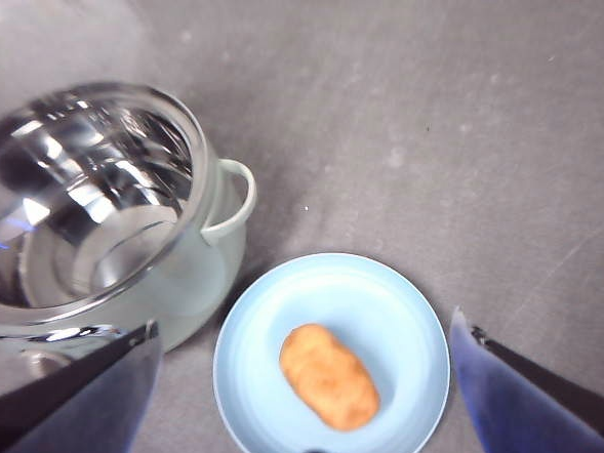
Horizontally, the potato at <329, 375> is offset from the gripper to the right.
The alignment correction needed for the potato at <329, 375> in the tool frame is 0.7 in right and 5.9 in down.
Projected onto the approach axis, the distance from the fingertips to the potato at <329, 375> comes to 7.0 in.
